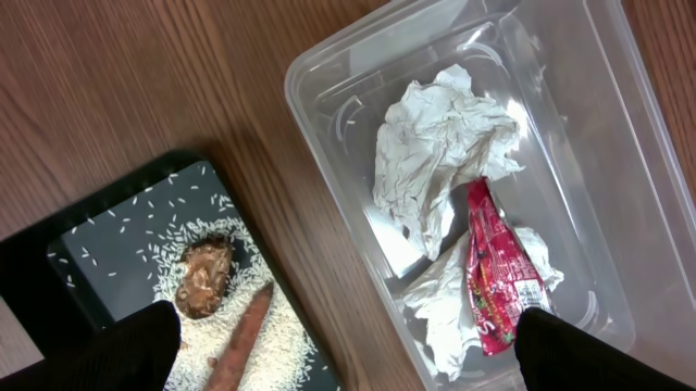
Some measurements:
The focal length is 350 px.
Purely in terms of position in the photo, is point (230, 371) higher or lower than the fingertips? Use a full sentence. In the photo, point (230, 371) appears lower than the fingertips.
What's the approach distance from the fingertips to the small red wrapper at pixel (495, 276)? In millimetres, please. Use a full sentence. Along where the gripper points, the separation between its tips and the small red wrapper at pixel (495, 276) is 147 millimetres.
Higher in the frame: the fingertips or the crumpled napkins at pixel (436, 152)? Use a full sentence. The crumpled napkins at pixel (436, 152) is higher in the frame.
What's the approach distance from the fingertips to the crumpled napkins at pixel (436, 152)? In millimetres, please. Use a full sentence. Along where the gripper points, the separation between its tips and the crumpled napkins at pixel (436, 152) is 199 millimetres.
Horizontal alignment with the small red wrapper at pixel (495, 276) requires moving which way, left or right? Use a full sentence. The side of the gripper that the small red wrapper at pixel (495, 276) is on is the right.
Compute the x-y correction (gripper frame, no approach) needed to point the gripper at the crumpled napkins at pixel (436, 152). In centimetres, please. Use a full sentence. The sideways and vertical offset from the gripper's axis to the crumpled napkins at pixel (436, 152) is 7.0 centimetres to the right and 2.1 centimetres down.
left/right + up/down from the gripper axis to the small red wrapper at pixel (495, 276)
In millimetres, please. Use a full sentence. The alignment correction needed for the small red wrapper at pixel (495, 276) in gripper coordinates is 113 millimetres to the right and 103 millimetres down.
